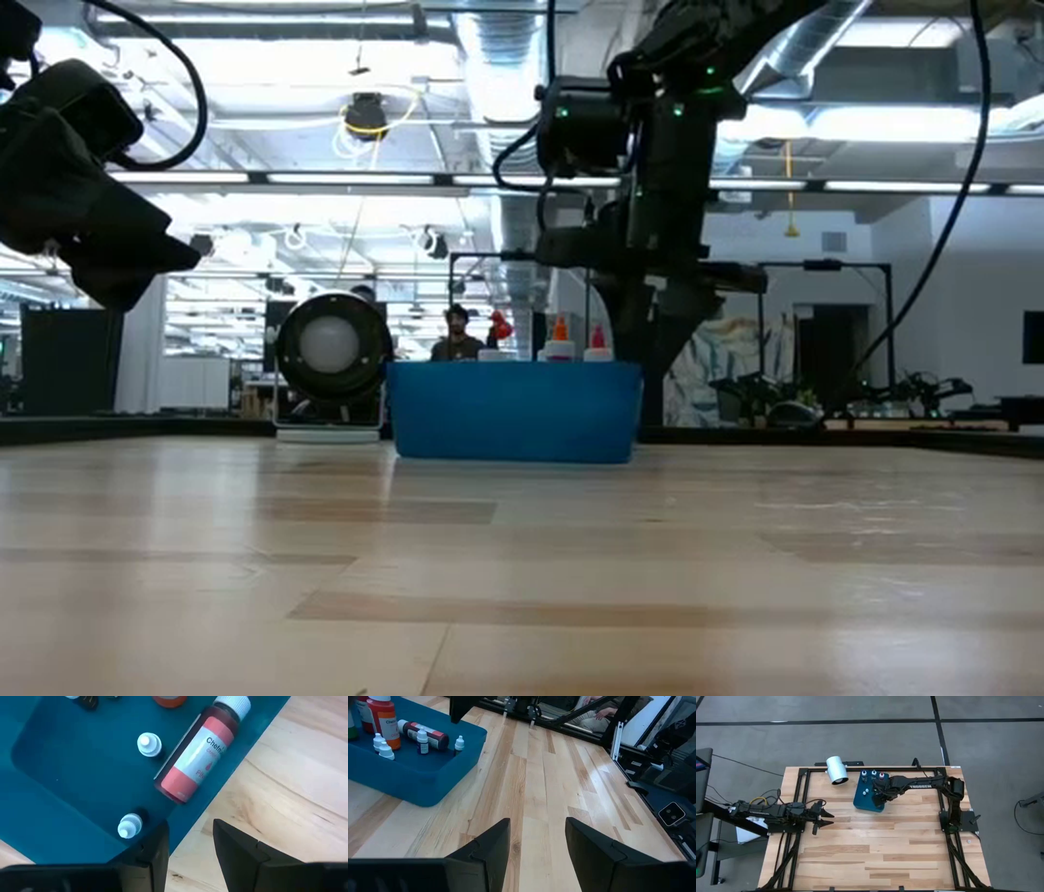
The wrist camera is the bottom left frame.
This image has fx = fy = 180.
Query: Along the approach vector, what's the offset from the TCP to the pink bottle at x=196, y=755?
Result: Still 41 mm.
